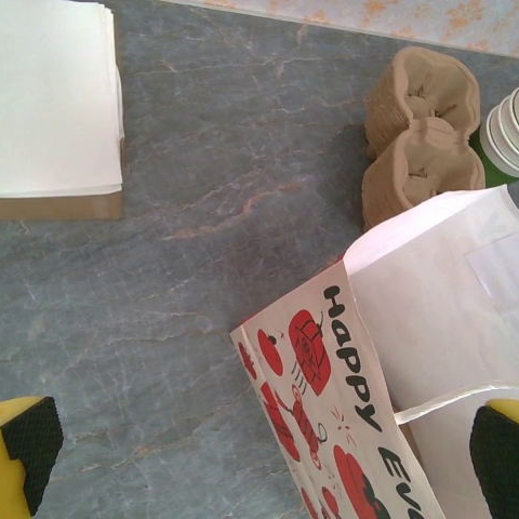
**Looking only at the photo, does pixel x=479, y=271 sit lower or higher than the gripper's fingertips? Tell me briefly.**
Pixel x=479, y=271 is higher in the photo.

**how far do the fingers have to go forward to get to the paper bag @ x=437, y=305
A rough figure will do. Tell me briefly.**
19 cm from the fingertips.

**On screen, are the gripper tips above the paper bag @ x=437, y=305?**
No.

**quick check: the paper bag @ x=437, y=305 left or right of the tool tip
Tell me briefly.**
I'd say right.

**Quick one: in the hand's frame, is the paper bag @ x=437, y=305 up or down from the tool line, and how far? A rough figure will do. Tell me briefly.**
Shift 9 cm down.

